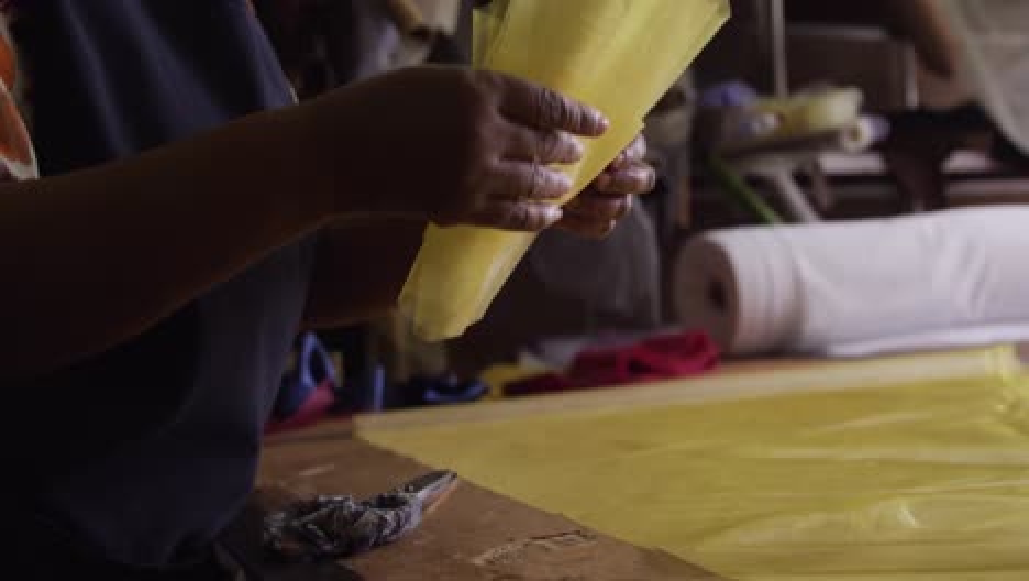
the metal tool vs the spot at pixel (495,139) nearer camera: The spot at pixel (495,139)
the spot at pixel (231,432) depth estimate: 1.35 m
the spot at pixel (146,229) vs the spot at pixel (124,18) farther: The spot at pixel (124,18)
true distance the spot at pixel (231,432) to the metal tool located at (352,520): 0.12 m
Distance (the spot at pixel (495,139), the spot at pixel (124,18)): 0.40 m
